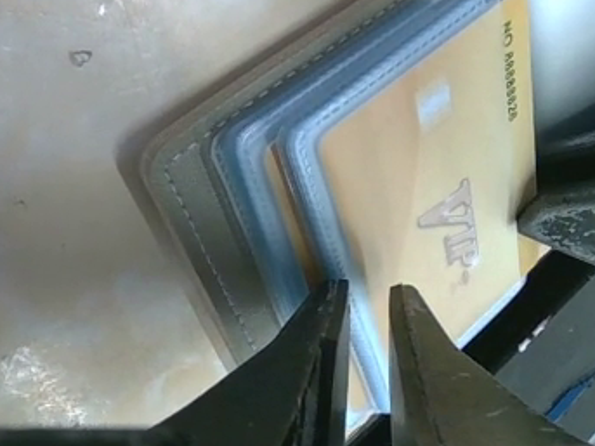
[request] Estimate depth: point (110, 18).
[reply] 10.7 centimetres
[request] Estimate depth: point (269, 365).
[reply] 10.0 centimetres
[request] Estimate depth: point (540, 370).
[reply] 27.1 centimetres
[request] Estimate depth: point (124, 412).
[reply] 14.5 centimetres
[request] Estimate depth: point (87, 334).
[reply] 13.0 centimetres
